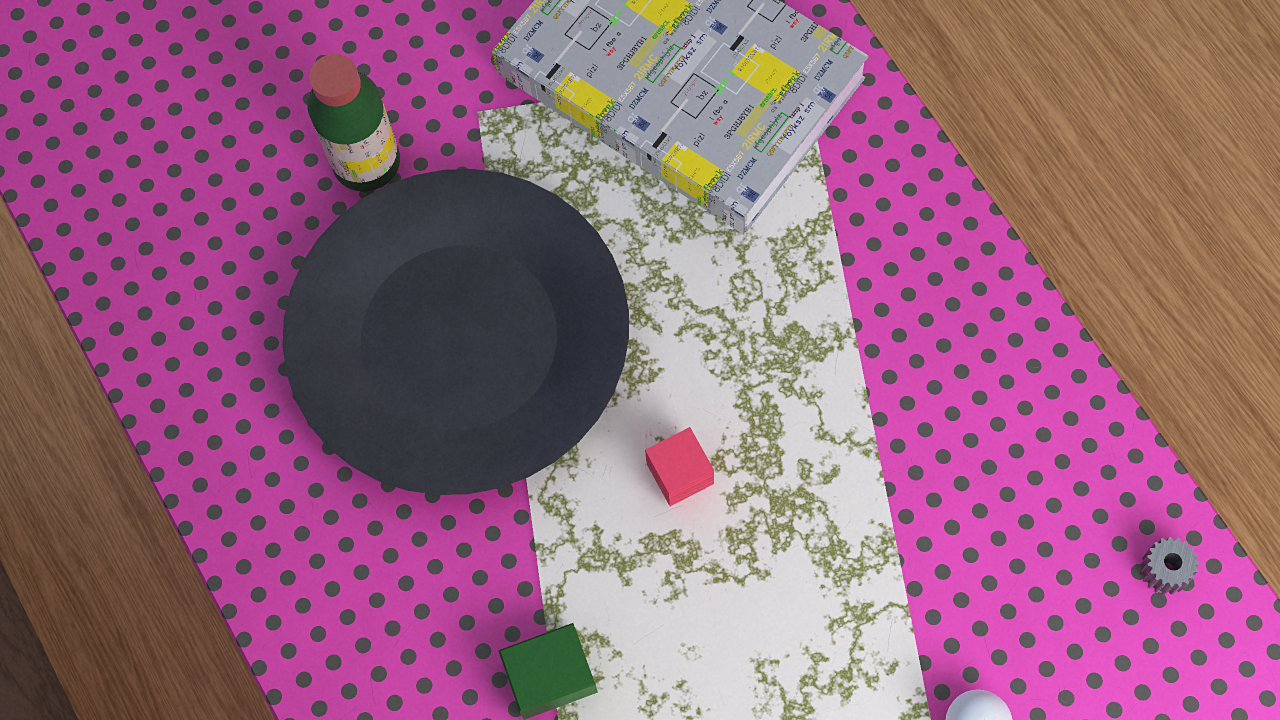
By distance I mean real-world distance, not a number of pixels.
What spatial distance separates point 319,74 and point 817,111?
32.8 cm

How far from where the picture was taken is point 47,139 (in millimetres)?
1364

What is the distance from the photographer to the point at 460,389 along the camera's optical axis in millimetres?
1288

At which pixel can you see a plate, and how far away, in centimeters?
(455,332), 130.1 centimeters

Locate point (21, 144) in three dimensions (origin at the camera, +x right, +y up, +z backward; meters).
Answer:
(-0.426, 0.148, -1.363)

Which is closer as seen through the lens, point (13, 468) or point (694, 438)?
point (694, 438)

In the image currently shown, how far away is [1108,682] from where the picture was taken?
121.6 cm

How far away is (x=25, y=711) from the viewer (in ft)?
5.712

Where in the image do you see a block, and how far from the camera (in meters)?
(548,671), 1.198 meters

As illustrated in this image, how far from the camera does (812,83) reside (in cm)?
132.2

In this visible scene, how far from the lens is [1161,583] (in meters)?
1.214

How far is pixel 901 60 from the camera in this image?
2.141 metres

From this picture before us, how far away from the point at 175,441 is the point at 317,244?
0.158 metres

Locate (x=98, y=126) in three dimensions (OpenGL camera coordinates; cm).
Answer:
(-37.4, 16.1, -136.6)

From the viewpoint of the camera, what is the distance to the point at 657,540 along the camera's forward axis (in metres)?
1.254

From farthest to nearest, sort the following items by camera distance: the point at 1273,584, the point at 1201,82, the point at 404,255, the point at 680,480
1. the point at 1201,82
2. the point at 1273,584
3. the point at 404,255
4. the point at 680,480

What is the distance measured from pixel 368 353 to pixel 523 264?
4.64 inches

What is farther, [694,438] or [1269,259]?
[1269,259]

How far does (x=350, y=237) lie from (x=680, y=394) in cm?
24.3
